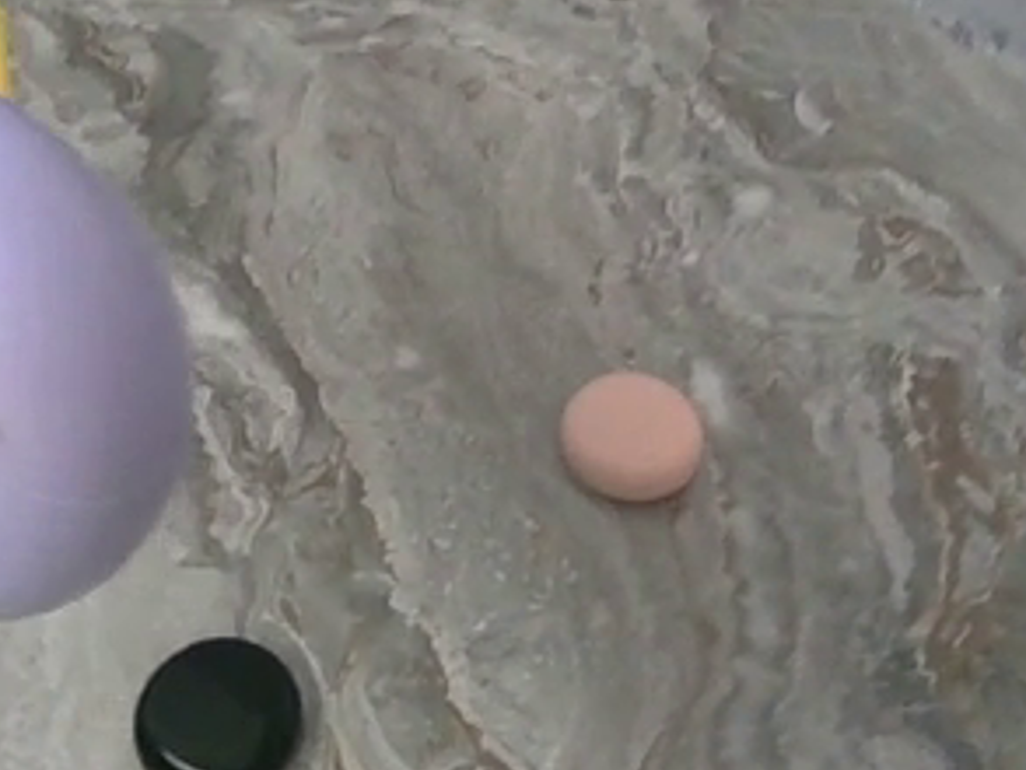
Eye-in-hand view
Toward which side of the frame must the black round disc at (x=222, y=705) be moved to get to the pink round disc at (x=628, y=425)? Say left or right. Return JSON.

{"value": "right"}

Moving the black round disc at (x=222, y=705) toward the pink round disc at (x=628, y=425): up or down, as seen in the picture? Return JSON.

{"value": "up"}

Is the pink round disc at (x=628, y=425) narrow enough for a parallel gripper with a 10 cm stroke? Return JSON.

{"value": true}

